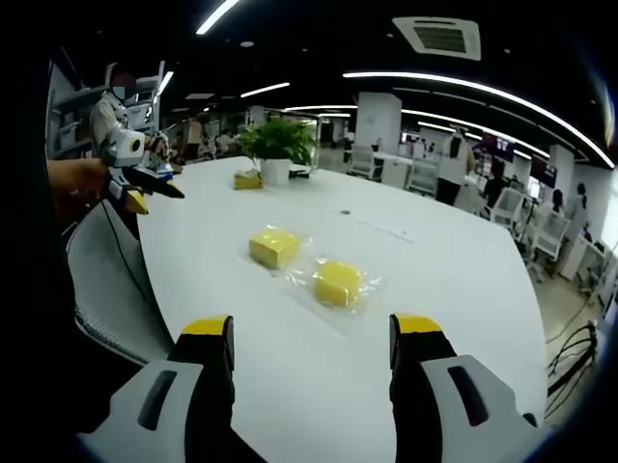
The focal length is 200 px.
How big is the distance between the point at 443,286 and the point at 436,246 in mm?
190

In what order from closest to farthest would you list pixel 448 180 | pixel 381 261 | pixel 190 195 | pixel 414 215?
pixel 381 261, pixel 414 215, pixel 190 195, pixel 448 180

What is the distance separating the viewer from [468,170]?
80.36 inches

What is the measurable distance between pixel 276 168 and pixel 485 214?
2569 millimetres

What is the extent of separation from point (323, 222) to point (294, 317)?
0.358 metres

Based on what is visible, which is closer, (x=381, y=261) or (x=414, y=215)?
(x=381, y=261)

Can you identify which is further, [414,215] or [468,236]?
[414,215]

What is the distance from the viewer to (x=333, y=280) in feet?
1.045

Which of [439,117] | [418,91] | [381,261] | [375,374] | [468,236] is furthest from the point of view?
[439,117]

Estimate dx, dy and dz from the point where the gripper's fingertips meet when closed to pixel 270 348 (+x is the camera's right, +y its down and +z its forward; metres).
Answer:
(-0.064, 0.105, 0.107)

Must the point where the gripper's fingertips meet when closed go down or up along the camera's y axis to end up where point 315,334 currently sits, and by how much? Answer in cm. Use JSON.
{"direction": "down", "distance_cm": 9.4}

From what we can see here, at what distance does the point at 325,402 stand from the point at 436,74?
13.866 feet

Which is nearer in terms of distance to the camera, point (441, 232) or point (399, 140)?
point (441, 232)

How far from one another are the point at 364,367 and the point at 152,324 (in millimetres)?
322

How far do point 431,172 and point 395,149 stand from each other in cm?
271.3

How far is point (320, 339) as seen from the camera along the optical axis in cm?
25.4

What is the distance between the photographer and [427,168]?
2.706 m

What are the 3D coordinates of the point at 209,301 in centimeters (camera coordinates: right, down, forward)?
(-17.0, 12.2, 29.7)

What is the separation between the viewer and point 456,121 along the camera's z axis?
13.863 ft

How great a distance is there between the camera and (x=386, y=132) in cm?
477.5

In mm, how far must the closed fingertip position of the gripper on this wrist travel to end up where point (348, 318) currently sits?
189

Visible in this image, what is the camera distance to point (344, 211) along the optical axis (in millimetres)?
691

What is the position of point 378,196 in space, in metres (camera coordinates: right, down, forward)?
(0.307, -0.147, 0.892)

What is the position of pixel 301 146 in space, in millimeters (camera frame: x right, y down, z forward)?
(-41, -379, 886)

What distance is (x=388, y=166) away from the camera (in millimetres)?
2955

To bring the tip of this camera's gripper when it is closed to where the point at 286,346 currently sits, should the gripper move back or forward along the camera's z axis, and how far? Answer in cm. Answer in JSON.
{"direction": "forward", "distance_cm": 11.2}

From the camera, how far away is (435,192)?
2473 mm
